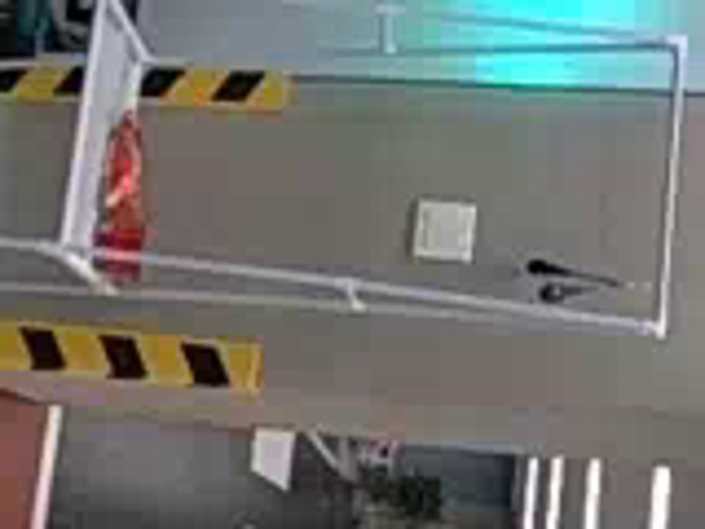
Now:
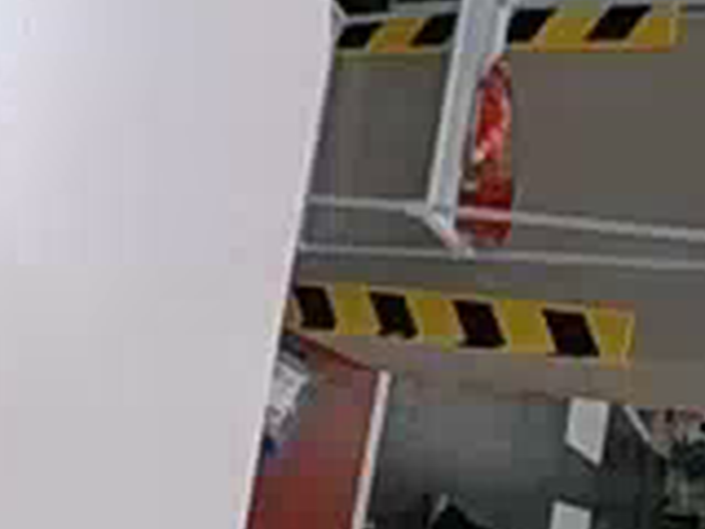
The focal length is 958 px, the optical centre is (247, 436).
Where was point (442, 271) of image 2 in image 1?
[87, 307]
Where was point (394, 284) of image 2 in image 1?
[42, 319]
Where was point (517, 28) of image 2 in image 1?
[151, 85]
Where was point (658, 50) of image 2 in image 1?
[273, 113]
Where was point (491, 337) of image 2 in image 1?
[135, 369]
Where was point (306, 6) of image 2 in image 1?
out of view
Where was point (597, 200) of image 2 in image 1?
[224, 244]
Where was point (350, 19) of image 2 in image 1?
out of view
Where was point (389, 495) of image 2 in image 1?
out of view
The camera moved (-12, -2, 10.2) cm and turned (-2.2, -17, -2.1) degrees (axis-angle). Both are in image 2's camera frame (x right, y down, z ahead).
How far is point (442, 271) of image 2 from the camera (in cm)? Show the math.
Match in image 1: (87, 307)
Lens distortion: small
Corrected for the turn = (87, 307) rotated by (2.2, 17, 2.1) degrees = (379, 269)
Parallax in x = 379 - 442 = -63 px
Pixels from centre = 379 - 247 = 132 px
Depth = (focal length * move right - pixels from centre * move ahead) / parallax = (958 * (-12) - 132 * 10.2) / (-63) = (-11496 - 1346.4) / (-63) = -12842.4 / (-63) = 203.8 cm
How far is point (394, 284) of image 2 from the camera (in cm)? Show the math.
Match in image 1: (42, 319)
Lens distortion: small
Corrected for the turn = (42, 319) rotated by (2.2, 17, 2.1) degrees = (334, 282)
Parallax in x = 334 - 394 = -60 px
Pixels from centre = 334 - 247 = 87 px
Depth = (focal length * move right - pixels from centre * move ahead) / parallax = (958 * (-12) - 87 * 10.2) / (-60) = (-11496 - 887.4) / (-60) = -12383.4 / (-60) = 206.4 cm
